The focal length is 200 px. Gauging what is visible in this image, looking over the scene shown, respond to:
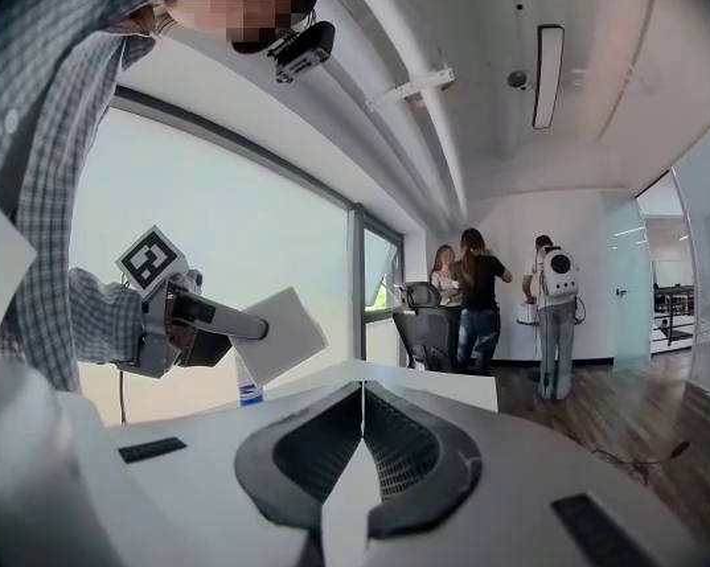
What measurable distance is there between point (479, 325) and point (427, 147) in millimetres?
1367

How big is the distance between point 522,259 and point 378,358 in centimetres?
238.1

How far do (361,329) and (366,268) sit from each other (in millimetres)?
656

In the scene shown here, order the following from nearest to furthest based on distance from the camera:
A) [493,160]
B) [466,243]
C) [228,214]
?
[228,214] < [466,243] < [493,160]

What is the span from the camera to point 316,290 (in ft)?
4.195

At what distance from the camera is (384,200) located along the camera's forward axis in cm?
145.4

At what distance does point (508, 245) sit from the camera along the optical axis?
7.831 ft

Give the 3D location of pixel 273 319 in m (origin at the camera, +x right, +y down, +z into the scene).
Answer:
(-0.103, 0.044, 0.240)

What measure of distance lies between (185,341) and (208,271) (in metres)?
0.726

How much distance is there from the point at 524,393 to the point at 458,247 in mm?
2144

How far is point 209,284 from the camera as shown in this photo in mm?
772

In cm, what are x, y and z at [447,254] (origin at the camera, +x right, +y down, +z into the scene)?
(103.6, -33.2, 210.4)

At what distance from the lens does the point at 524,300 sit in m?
2.213

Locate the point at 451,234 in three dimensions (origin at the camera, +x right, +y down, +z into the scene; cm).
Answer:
(150.3, -77.6, 289.3)

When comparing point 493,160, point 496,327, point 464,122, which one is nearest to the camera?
point 496,327

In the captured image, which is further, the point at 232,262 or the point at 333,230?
the point at 333,230

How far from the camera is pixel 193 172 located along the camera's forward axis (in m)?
0.697

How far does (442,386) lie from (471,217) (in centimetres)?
295.5

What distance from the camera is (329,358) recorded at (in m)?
1.323

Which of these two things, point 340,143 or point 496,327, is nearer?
point 340,143

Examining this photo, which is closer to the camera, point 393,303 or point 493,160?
point 393,303

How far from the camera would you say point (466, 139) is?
2205mm

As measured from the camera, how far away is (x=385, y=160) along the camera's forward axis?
1.330m
